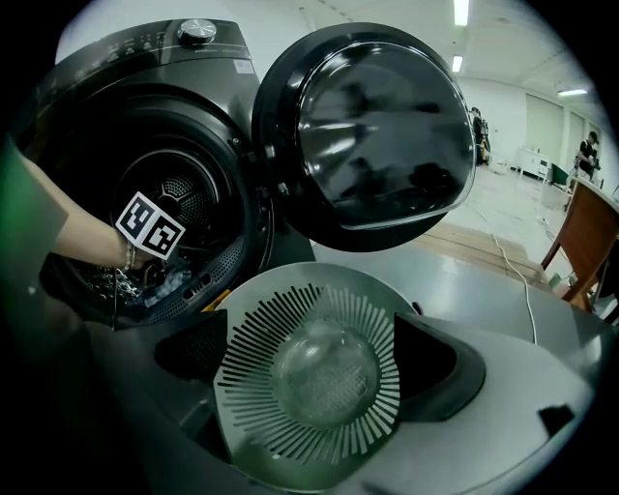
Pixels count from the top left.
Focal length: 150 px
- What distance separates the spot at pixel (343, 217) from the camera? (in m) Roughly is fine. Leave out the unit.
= 0.23
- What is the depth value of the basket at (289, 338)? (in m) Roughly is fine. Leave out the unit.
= 0.40
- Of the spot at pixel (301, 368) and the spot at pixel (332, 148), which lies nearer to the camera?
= spot at pixel (332, 148)
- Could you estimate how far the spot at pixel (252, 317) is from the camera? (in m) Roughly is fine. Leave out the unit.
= 0.30
